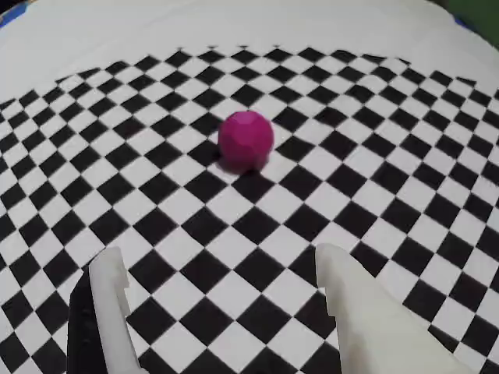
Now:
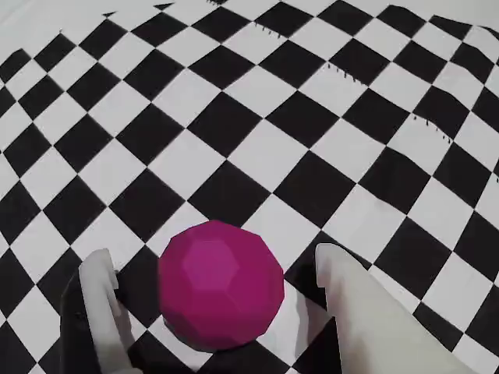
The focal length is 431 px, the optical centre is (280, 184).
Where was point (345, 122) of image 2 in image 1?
[307, 97]
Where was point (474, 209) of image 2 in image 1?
[373, 131]
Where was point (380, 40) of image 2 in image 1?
[329, 66]
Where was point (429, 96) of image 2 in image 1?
[353, 88]
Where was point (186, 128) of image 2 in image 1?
[229, 97]
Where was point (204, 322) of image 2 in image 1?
[240, 137]
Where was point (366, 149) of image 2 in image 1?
[316, 107]
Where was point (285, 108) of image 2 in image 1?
[277, 91]
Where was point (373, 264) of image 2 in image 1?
[317, 146]
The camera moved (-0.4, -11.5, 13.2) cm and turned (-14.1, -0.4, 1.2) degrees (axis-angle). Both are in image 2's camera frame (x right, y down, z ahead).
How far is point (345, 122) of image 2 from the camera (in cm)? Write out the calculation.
In image 1: (307, 97)
Lens distortion: small
Corrected for the turn = (307, 97) rotated by (14.1, 0.4, -1.2) degrees = (309, -22)
Parallax in y = -22 − 122 = -144 px
Pixels from centre = -22 − 184 = -206 px
Depth = (focal length × move down − pixels from centre × move ahead) / parallax = (431 × (-11.5) − (-206) × 13.2) / (-144) = (-4956.5 − (-2719.2)) / (-144) = -2237.3 / (-144) = 15.5 cm
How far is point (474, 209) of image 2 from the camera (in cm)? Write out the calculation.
In image 1: (373, 131)
Lens distortion: too large to triangulate
Estimated depth ≈ 13.7 cm
